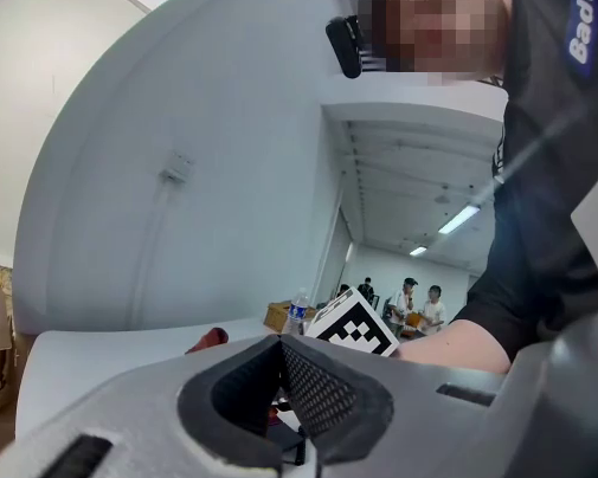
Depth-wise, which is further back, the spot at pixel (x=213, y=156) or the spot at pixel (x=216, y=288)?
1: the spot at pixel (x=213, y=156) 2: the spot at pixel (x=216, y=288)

2

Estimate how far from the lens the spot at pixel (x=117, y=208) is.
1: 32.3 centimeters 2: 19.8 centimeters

1

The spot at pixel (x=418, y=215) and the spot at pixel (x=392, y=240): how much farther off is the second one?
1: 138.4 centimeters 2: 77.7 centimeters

1

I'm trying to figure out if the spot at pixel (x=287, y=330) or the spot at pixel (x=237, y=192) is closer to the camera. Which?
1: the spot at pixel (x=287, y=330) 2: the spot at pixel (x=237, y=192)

1

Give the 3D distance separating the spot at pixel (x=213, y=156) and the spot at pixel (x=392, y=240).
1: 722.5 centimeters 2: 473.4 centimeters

2

